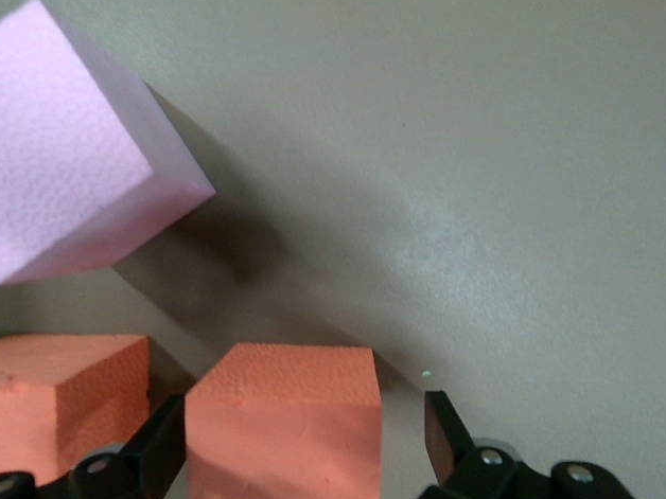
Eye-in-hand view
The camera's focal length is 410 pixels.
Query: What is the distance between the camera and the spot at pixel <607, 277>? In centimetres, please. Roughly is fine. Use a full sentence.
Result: The spot at pixel <607, 277> sits 17cm from the camera.
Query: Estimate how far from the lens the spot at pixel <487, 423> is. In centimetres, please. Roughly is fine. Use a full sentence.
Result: The estimated depth of the spot at pixel <487, 423> from the camera is 18cm.
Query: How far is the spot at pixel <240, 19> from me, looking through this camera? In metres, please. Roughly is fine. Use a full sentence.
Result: Along the camera's viewing axis, the spot at pixel <240, 19> is 0.17m out.
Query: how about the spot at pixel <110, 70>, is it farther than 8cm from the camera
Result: yes
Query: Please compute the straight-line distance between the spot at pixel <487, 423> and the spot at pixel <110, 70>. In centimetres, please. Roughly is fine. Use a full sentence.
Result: From the spot at pixel <487, 423> to the spot at pixel <110, 70> it is 20cm.
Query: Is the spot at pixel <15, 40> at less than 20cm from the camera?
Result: yes
